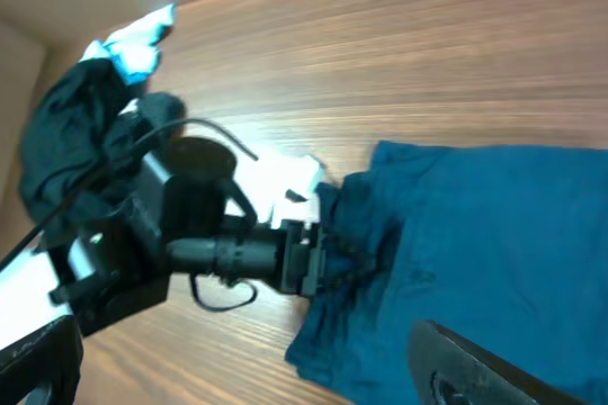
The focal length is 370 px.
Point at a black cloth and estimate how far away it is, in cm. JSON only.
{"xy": [79, 136], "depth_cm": 56.9}
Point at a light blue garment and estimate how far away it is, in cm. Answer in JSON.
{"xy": [128, 48], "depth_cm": 68.2}
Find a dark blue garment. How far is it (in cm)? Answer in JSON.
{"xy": [484, 221], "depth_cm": 33.8}
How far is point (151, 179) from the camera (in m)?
0.27
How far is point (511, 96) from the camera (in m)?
0.36
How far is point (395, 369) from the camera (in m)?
0.35
